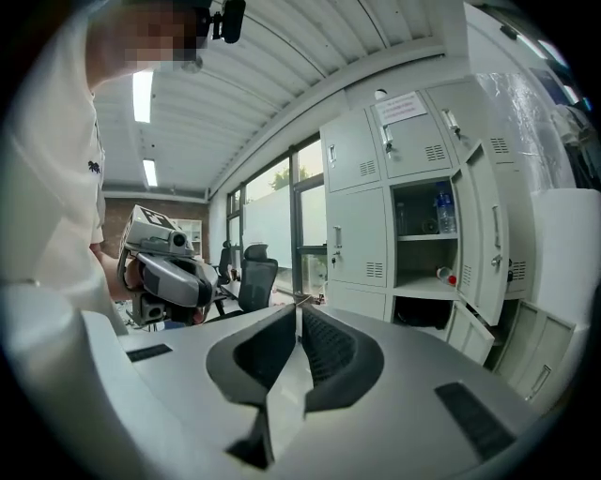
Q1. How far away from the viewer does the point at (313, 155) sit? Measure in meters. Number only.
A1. 1.76

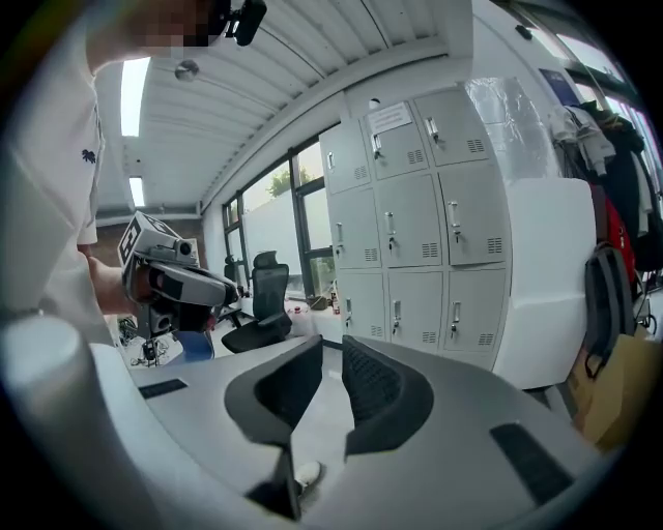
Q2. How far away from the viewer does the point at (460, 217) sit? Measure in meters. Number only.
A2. 0.55

